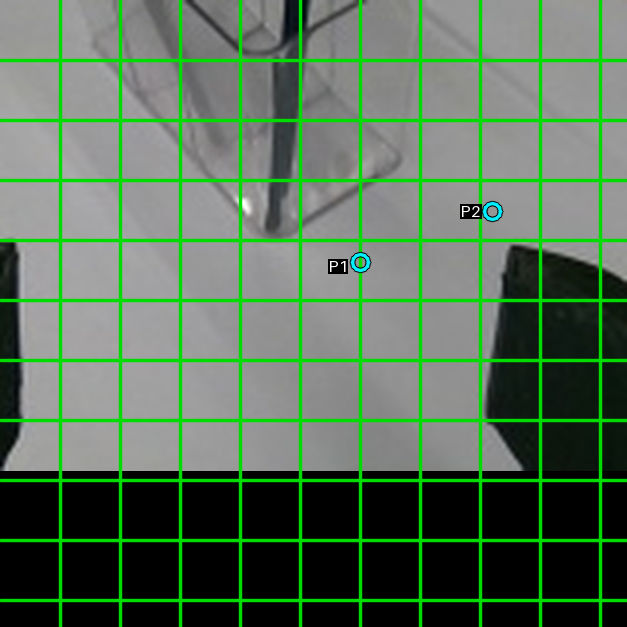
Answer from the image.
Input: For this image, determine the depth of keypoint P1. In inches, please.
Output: 11
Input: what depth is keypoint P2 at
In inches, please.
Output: 12
